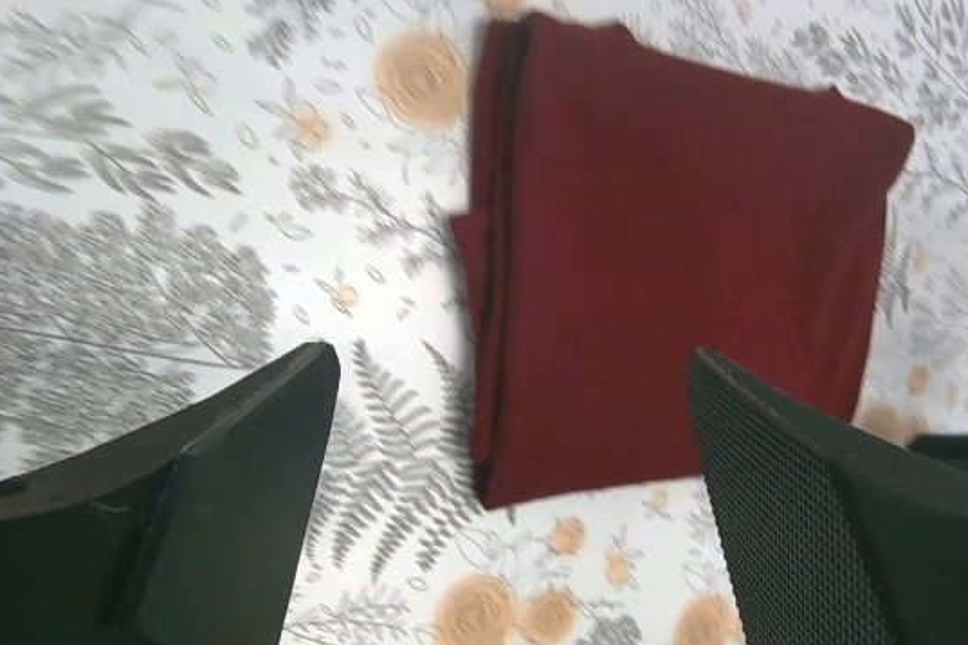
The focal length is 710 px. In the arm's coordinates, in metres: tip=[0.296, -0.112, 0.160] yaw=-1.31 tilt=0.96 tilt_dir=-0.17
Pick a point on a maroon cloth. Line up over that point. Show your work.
Maroon cloth: pixel (667, 208)
Going straight down, the gripper lands at: (316, 312)
Offset right in the image ≈ 0.162 m
Offset up in the image ≈ 0.046 m
Image right, in the arm's axes = (cos(yaw), sin(yaw)) = (cos(-1.31), sin(-1.31)) = (0.258, -0.966)
Image up, in the arm's axes = (-sin(yaw), cos(yaw)) = (0.966, 0.258)
Move = offset right * image right + offset up * image up = 0.162 * (0.258, -0.966) + 0.046 * (0.966, 0.258) = (0.086, -0.145) m
Target = tip + move = (0.296, -0.112) + (0.086, -0.145) = (0.382, -0.257) m
Length of the move = sqrt(0.086^2 + (-0.145)^2) = 0.169 m
Already lined up (within 0.02 m)? 0.169 >= 0.02, so no
